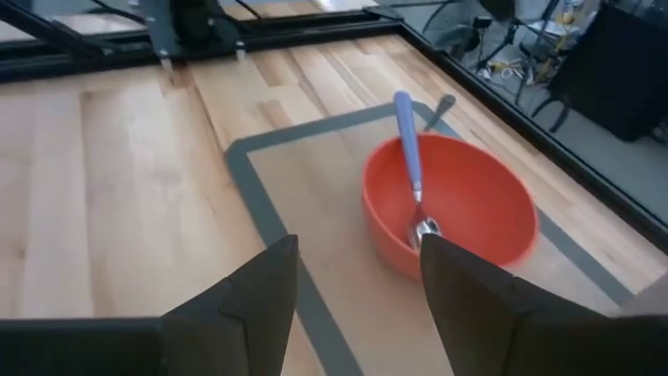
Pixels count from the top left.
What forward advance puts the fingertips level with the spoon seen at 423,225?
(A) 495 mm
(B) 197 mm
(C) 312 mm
B
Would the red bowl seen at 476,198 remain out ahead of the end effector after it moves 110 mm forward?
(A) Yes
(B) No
A
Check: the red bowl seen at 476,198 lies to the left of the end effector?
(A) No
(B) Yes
A
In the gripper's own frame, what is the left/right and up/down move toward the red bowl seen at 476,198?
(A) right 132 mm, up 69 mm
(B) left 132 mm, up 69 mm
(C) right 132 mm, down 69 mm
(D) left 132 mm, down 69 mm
C
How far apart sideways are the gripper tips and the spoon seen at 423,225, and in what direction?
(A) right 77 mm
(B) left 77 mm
A
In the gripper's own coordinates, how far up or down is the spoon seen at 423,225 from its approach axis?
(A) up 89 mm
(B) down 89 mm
B
